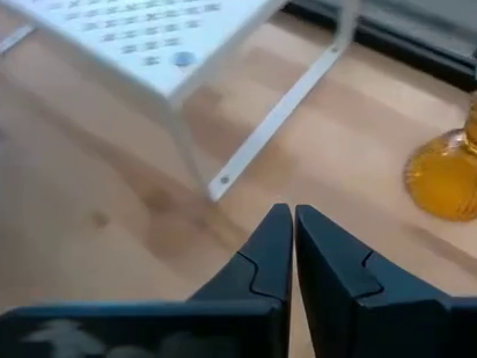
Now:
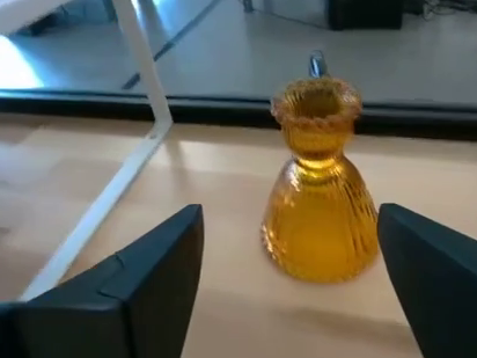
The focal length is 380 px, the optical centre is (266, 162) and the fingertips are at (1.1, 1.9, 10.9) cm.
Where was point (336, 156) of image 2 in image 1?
out of view
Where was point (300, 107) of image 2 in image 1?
out of view
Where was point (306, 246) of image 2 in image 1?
[436, 190]
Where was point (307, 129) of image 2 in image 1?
out of view
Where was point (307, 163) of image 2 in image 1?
[471, 144]
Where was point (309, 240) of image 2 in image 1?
[441, 188]
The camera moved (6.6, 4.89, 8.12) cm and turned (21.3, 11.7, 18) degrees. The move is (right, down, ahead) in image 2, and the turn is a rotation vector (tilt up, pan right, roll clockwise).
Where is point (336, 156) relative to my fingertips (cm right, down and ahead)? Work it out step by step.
Same point in image 1: out of view, so can't triangulate
Depth by eye: about 16.9 cm
Right of the camera = (x - centre x) * depth / focal length = (336 - 266) * 16.9 / 380 = 3.1 cm
Down from the camera = (y - centre y) * depth / focal length = (156 - 162) * 16.9 / 380 = -0.3 cm
Offset = (right, down, depth) - fingertips = (3.1, -0.3, 16.9) - (1.1, 1.9, 10.9) = (2.0, -2.2, 6.0) cm
Would the fingertips close on that exact spot? no
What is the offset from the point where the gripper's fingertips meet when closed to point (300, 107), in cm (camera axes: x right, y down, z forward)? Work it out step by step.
Same point in image 1: out of view, so can't triangulate
Depth by eye: about 16.7 cm
Right of the camera = (x - centre x) * depth / focal length = (300 - 266) * 16.7 / 380 = 1.5 cm
Down from the camera = (y - centre y) * depth / focal length = (107 - 162) * 16.7 / 380 = -2.4 cm
Offset = (right, down, depth) - fingertips = (1.5, -2.4, 16.7) - (1.1, 1.9, 10.9) = (0.4, -4.3, 5.8) cm
Would the fingertips close on that exact spot? no
